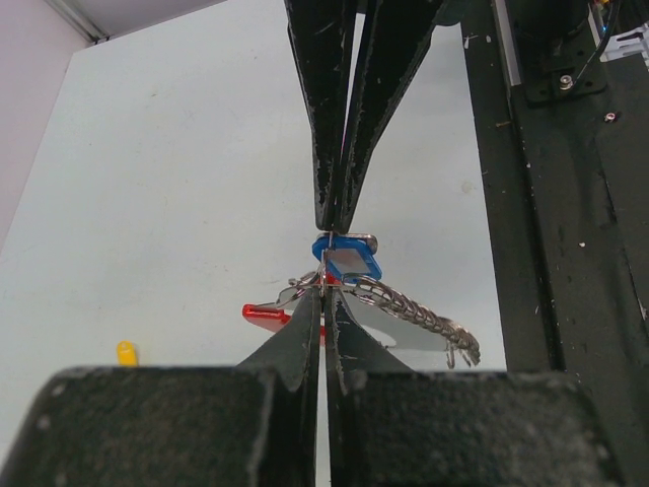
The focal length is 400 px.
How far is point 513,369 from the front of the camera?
1.070ft

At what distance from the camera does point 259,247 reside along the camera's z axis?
455 millimetres

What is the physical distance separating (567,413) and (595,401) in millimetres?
337

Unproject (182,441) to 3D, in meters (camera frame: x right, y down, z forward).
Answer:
(-0.012, 0.015, 0.031)

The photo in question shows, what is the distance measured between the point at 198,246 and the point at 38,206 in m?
0.334

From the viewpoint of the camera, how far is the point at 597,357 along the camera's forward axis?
1.005 ft

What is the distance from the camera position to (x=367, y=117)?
0.113 metres

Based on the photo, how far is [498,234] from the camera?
375 millimetres

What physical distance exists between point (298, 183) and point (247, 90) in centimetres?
18.9

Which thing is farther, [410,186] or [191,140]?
[191,140]

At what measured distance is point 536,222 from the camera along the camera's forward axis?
14.28 inches

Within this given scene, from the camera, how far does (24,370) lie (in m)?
0.502

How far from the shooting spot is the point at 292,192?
46.7cm

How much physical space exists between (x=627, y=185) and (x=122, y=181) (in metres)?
0.613

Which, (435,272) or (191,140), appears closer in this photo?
(435,272)

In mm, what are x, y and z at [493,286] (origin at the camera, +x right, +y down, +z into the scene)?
(149, 36, 356)
